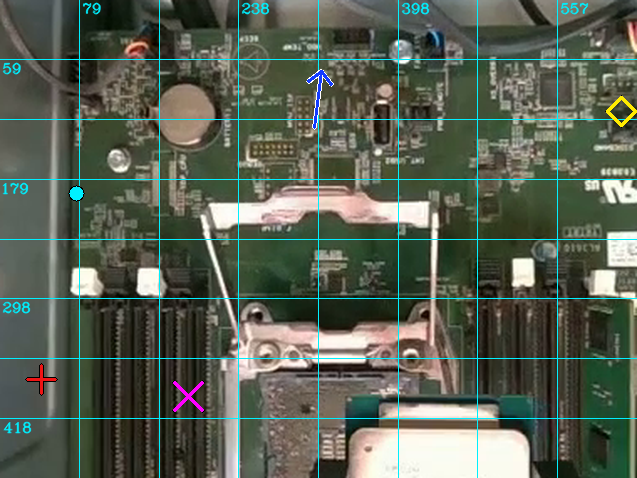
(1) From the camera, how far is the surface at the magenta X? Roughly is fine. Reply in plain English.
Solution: About 22 cm.
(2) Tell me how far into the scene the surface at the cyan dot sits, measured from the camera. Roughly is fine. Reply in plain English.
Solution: I'd estimate 23 cm.
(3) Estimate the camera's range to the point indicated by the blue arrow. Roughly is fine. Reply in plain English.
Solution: Close to 22 cm.
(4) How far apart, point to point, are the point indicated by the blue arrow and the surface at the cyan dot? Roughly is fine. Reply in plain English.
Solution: 9 cm
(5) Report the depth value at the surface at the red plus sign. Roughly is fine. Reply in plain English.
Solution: Maybe 22 cm.
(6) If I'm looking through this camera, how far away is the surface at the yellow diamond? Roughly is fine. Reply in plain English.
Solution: 21 cm, roughly.
